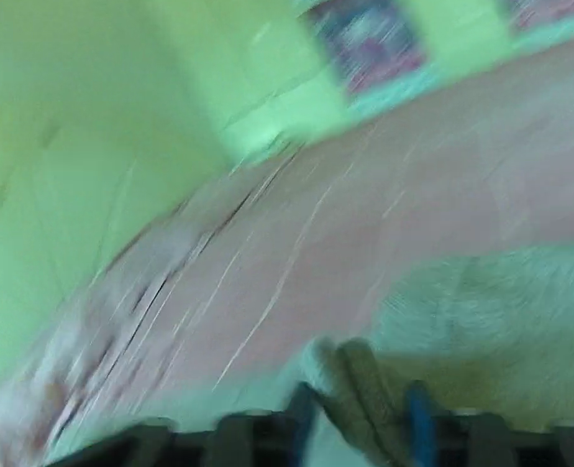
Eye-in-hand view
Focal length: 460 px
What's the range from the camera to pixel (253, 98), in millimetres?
2045 mm
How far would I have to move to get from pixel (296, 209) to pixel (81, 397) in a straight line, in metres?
0.496 m
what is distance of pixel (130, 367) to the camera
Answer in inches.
26.3 in
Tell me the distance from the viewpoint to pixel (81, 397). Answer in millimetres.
656 mm
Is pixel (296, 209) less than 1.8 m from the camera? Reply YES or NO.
YES
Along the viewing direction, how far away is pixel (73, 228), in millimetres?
1243 mm
